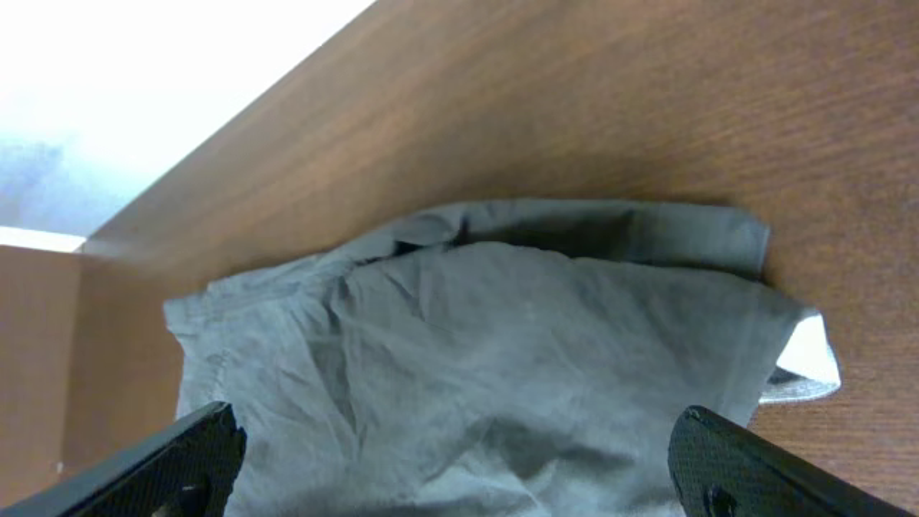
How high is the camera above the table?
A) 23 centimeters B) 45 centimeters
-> A)
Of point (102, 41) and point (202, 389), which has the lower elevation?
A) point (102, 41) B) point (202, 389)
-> B)
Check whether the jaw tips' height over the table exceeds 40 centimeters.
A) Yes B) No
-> B)
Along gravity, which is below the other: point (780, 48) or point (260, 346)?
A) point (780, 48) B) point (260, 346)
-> A)
